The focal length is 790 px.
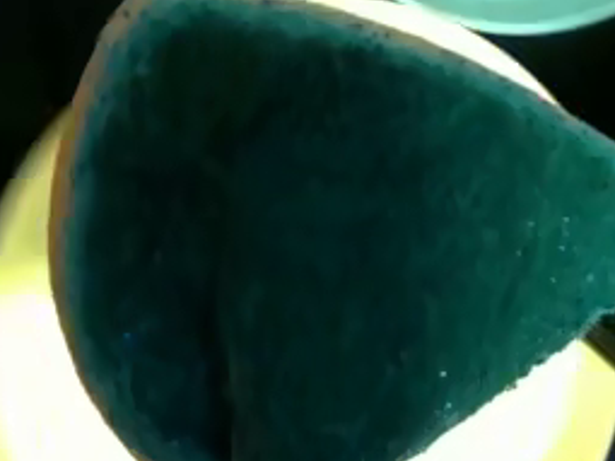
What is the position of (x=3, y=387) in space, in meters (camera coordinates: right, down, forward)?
(-0.072, 0.037, 0.181)

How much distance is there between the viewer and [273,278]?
0.286 feet

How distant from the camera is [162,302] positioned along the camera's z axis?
0.088 meters

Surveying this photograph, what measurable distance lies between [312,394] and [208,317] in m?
0.014

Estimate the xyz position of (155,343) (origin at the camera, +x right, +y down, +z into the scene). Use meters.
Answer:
(-0.017, 0.013, 0.087)

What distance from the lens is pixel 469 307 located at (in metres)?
0.090

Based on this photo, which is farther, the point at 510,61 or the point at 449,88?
the point at 510,61

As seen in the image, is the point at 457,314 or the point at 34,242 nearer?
the point at 457,314

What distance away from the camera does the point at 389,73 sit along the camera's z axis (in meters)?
0.090

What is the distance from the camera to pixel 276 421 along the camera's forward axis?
8.3 centimetres

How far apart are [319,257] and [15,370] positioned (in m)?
0.121

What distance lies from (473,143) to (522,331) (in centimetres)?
2.2

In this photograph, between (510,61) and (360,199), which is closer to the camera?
(360,199)

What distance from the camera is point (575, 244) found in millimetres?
91

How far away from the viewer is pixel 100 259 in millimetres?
87

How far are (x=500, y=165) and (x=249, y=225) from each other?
29 millimetres

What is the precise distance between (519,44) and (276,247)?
16.7 cm

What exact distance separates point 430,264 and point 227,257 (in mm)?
23

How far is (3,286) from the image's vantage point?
178 millimetres

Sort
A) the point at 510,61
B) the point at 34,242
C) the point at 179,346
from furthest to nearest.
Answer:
the point at 510,61
the point at 34,242
the point at 179,346

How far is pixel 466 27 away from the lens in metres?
0.216

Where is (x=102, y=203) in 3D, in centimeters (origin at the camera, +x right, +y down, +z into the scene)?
(-2.3, -0.3, 8.7)

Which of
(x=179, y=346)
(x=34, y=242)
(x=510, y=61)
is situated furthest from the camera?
(x=510, y=61)
